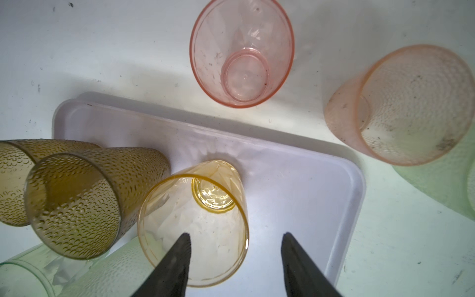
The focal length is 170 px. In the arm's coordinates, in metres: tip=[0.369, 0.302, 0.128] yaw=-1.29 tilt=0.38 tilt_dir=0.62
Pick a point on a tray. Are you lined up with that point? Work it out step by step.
Tray: pixel (304, 187)
Going straight down, the gripper lands at: (249, 181)
Gap right in the image ≈ 0.065 m
Gap up in the image ≈ -0.004 m
Image right, in the arm's axes = (cos(yaw), sin(yaw)) = (cos(-1.29), sin(-1.29)) = (0.277, -0.961)
Image up, in the arm's axes = (-sin(yaw), cos(yaw)) = (0.961, 0.277)
Move = gap right × image right + gap up × image up = 0.065 × (0.277, -0.961) + (-0.004) × (0.961, 0.277) = (0.014, -0.064) m
Goal = tip + move = (0.369, 0.302) + (0.014, -0.064) = (0.383, 0.238) m
Length of the move = √(0.014² + (-0.064)²) = 0.066 m
Lined up (within 0.02 m)? 0.066 ≥ 0.02, so no
